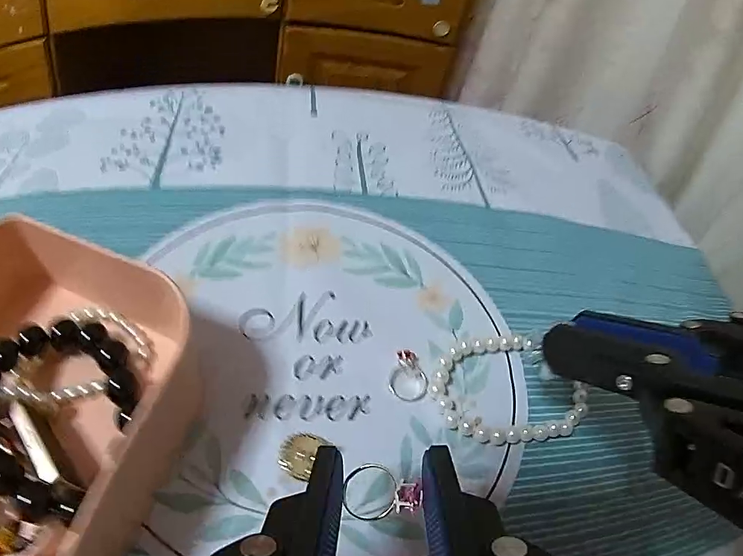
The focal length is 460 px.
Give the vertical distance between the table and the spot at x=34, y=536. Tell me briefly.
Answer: It's 0.016 m up.
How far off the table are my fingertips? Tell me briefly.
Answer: The tips are 0.045 m up.
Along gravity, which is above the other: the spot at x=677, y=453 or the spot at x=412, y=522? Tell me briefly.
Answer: The spot at x=677, y=453 is higher.
